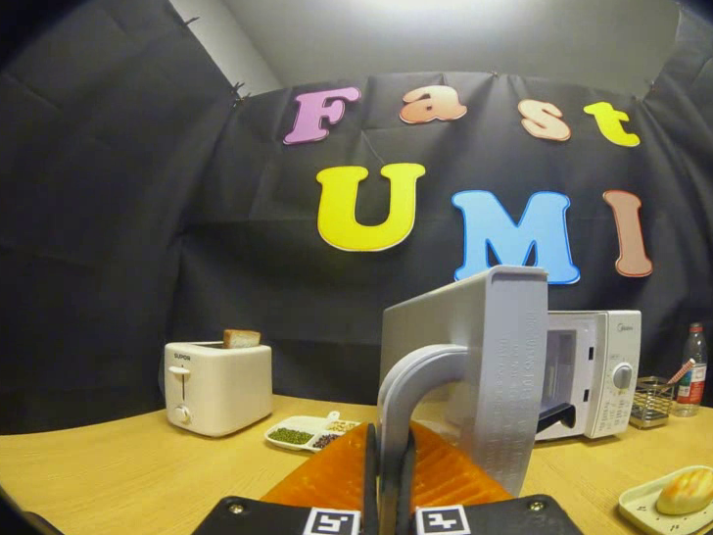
Which has more distance from the camera: the microwave seen at (592, 368) or point (538, 461)?
Answer: the microwave seen at (592, 368)
dist point (577, 267) to the microwave seen at (592, 368)? No need to be exact.
Answer: roughly 17 inches
Depth reading at point (257, 294)? No need to be exact.
Answer: roughly 34 inches
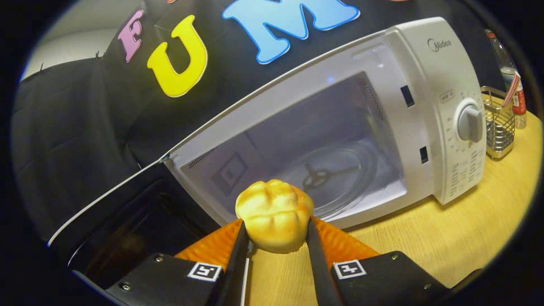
Which has more distance from the camera: point (361, 203) or point (317, 61)?
Answer: point (361, 203)
dist point (299, 258) to the yellow bread roll seen at (273, 213)? No need to be exact.
Answer: roughly 6 inches
Depth reading at point (222, 199)? No need to be exact.
Answer: roughly 11 inches
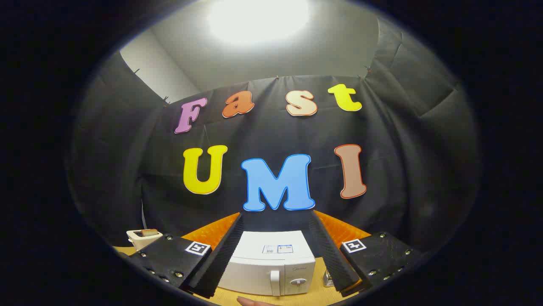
Which has more distance from the camera: point (361, 199) or point (227, 62)?
Answer: point (227, 62)
dist point (227, 62) to point (215, 66)? No need to be exact.
Answer: roughly 8 inches
Depth reading at point (186, 131)? No need to be exact.
Answer: roughly 31 inches
